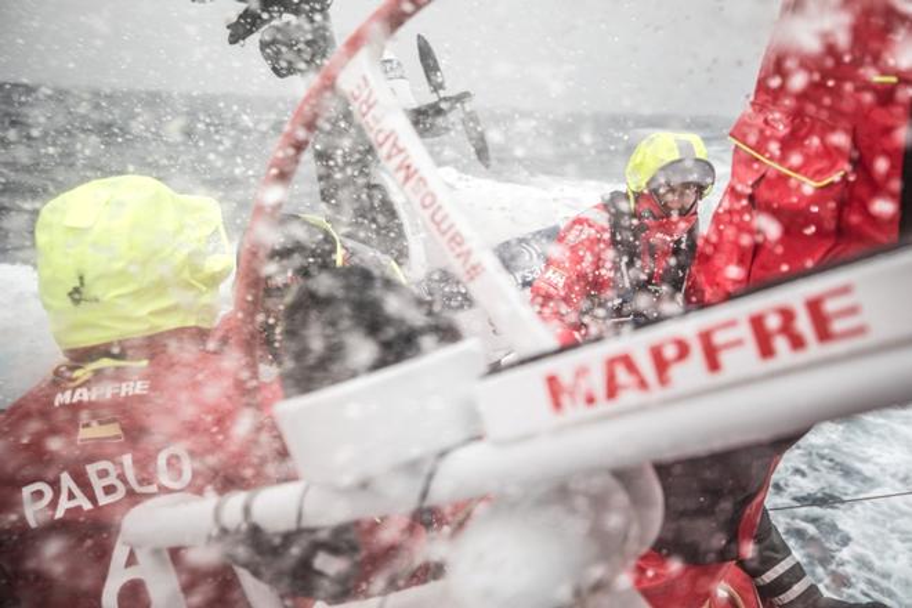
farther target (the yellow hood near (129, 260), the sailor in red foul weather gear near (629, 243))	the sailor in red foul weather gear
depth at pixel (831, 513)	186 centimetres
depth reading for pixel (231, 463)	100 centimetres
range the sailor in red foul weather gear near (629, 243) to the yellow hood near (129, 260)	144 centimetres
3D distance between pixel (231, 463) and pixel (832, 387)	80 centimetres
